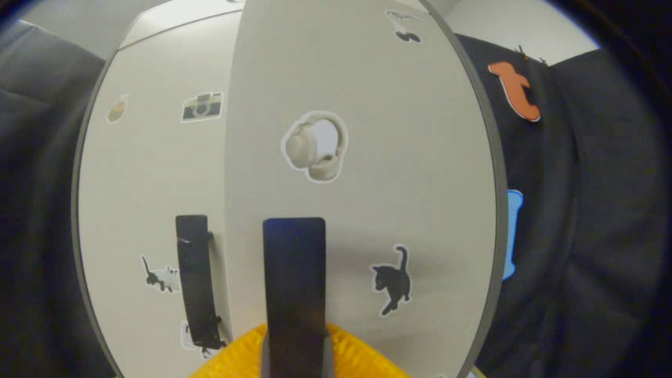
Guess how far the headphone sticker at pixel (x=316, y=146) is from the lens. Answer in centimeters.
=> 18.7cm
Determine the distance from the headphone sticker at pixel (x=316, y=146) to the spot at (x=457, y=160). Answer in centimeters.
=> 12.3cm
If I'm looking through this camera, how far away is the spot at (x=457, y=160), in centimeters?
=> 20.2cm
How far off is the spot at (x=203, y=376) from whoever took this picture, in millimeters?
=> 65mm
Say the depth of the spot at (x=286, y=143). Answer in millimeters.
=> 184mm
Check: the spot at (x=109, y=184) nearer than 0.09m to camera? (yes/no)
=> no
